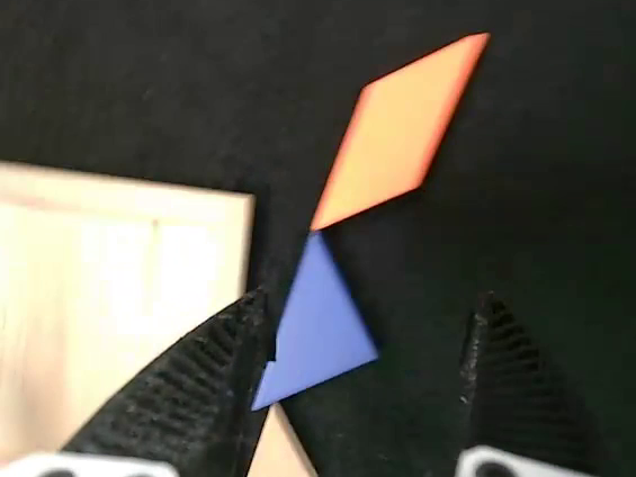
What's the distance from my viewpoint to the spot at pixel (21, 371), in m? Approximately 0.207 meters
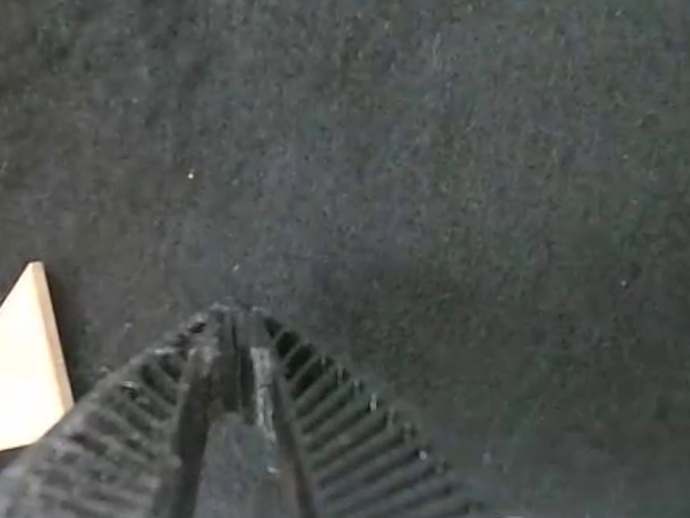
What's the distance from my viewpoint to the spot at pixel (489, 12), in m? Approximately 0.167 meters
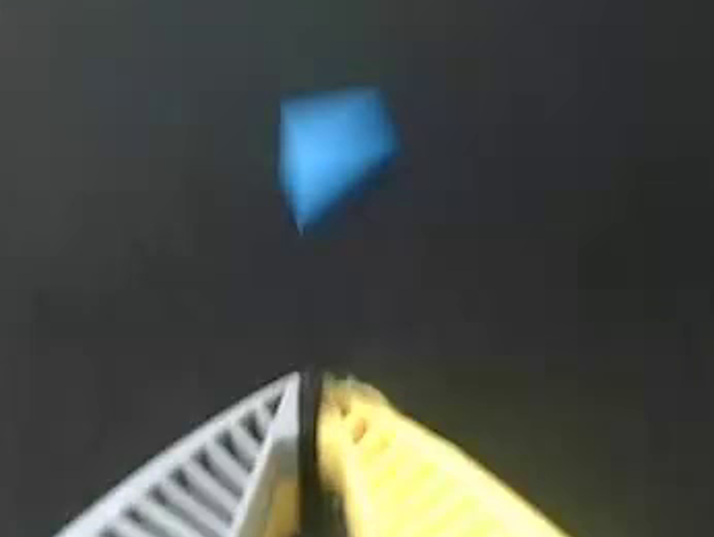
What's the distance from my viewpoint to the spot at pixel (209, 366), in m? Approximately 0.263 meters
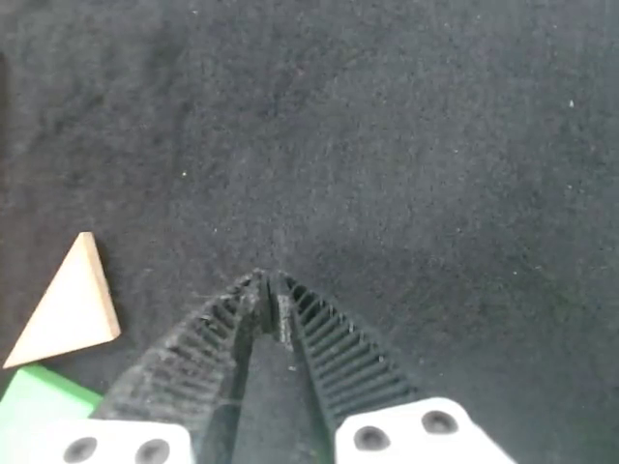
What's the distance from my viewpoint to the spot at pixel (327, 189), in m? Approximately 0.160 meters
